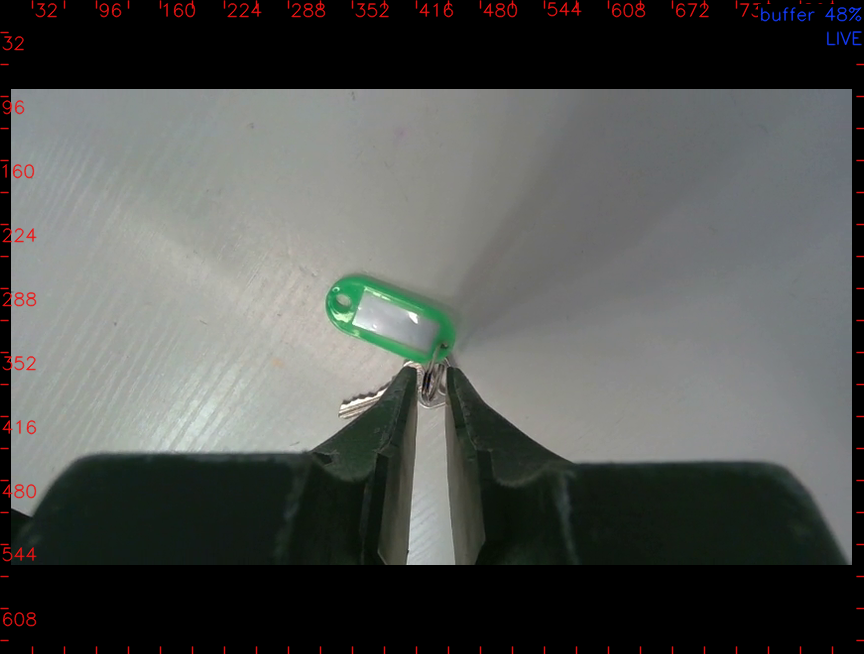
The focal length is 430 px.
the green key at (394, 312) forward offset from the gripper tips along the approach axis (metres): 0.02
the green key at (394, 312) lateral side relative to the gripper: left
